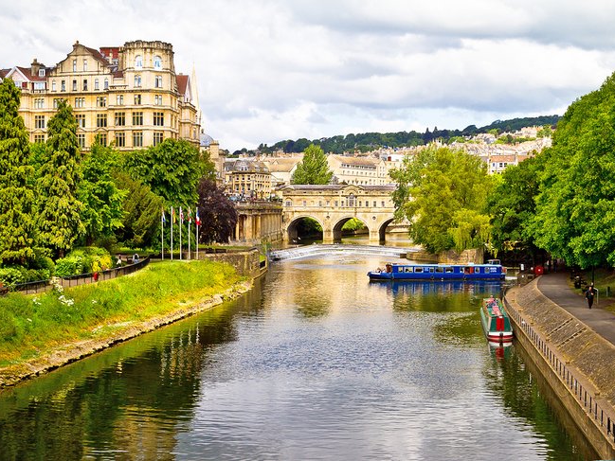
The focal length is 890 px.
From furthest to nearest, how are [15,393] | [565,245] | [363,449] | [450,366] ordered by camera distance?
[565,245] → [450,366] → [15,393] → [363,449]

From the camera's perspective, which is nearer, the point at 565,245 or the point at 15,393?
the point at 15,393

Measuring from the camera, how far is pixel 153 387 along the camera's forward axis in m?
42.1

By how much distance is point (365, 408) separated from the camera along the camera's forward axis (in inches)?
1517

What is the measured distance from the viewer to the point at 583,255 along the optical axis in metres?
57.6

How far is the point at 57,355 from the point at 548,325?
1088 inches

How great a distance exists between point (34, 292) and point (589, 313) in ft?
104

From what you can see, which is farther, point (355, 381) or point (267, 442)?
point (355, 381)

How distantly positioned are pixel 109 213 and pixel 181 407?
34470 millimetres

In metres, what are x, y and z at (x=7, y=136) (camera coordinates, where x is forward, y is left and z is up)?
(54.47, 18.31, 5.72)

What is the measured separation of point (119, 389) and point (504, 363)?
2083 centimetres

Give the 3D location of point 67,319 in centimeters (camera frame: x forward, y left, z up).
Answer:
(5085, 1364, -507)

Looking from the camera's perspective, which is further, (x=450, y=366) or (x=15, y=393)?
(x=450, y=366)

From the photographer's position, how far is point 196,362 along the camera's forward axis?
48.3 metres

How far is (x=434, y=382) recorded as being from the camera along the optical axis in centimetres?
4363

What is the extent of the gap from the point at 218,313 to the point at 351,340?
47.8ft

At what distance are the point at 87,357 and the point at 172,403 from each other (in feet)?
35.0

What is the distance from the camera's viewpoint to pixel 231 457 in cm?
3165

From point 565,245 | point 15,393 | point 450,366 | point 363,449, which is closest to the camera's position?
point 363,449

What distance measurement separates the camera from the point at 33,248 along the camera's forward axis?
2129 inches

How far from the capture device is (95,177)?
7147cm

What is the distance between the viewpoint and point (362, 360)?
49.2 metres

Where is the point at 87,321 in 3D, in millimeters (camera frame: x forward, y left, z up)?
(52979, 13030, -5392)
